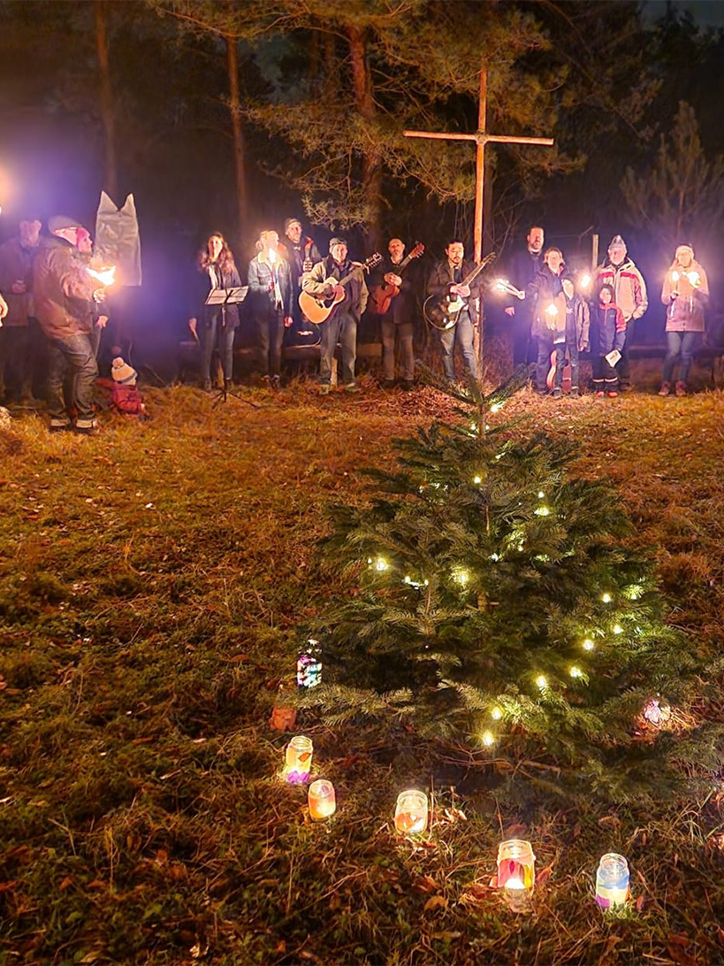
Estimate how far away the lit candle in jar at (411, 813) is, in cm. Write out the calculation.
Opposite edges: (411, 788), (411, 837)
Actual size ≈ 17.7 cm
Size in pixels = 837 − 788 = 49 px
Focal length ≈ 880 px
Depth = focal length × actual size / size in pixels = 880 × 17.7 / 49 = 317.9 cm
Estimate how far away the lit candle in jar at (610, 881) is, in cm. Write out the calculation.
Opposite edges: (612, 852), (612, 910)
Actual size ≈ 19.1 cm
Size in pixels = 910 − 852 = 58 px
Depth = focal length × actual size / size in pixels = 880 × 19.1 / 58 = 289.8 cm
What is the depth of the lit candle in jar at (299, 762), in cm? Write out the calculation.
Opposite edges: (300, 735), (295, 784)
Actual size ≈ 19.9 cm
Size in pixels = √((300 − 295)² + (784 − 735)²) = 49 px
Depth = focal length × actual size / size in pixels = 880 × 19.9 / 49 = 357.4 cm
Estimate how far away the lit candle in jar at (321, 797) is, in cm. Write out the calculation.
Opposite edges: (320, 778), (320, 821)
Actual size ≈ 16.3 cm
Size in pixels = 821 − 778 = 43 px
Depth = focal length × actual size / size in pixels = 880 × 16.3 / 43 = 333.6 cm
